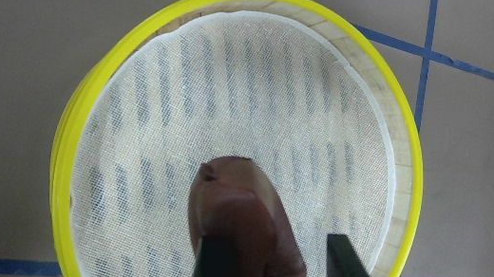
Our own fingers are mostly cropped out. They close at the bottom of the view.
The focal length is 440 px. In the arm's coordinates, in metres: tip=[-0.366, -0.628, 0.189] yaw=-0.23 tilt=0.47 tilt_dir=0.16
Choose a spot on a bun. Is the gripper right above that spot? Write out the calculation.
Bun: at (243, 223)
Going straight down, the gripper lands at: (274, 263)
Offset right in the picture ≈ -0.015 m
Offset up in the picture ≈ 0.018 m
Picture right, in the arm's axes = (cos(yaw), sin(yaw)) = (cos(-0.23), sin(-0.23)) = (0.974, -0.228)
Picture up, in the arm's axes = (-sin(yaw), cos(yaw)) = (0.228, 0.974)
Move = offset right × picture right + offset up × picture up = -0.015 × (0.974, -0.228) + 0.018 × (0.228, 0.974) = (-0.011, 0.021) m
Target = tip + move = (-0.366, -0.628) + (-0.011, 0.021) = (-0.377, -0.607) m
Distance to move = √((-0.011)² + 0.021²) = 0.024 m
Lined up (within 0.02 m)? 0.024 ≥ 0.02, so no
